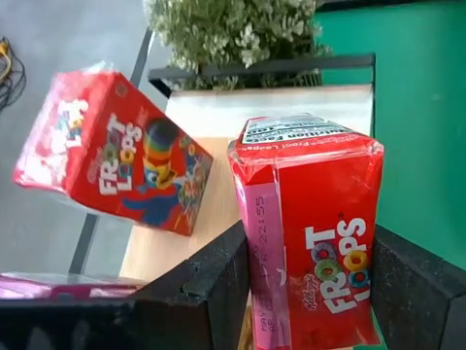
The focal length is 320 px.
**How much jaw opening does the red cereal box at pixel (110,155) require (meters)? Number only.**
0.073

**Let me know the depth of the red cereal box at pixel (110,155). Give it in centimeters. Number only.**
17.2

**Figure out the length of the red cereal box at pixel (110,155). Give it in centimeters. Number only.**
12.4

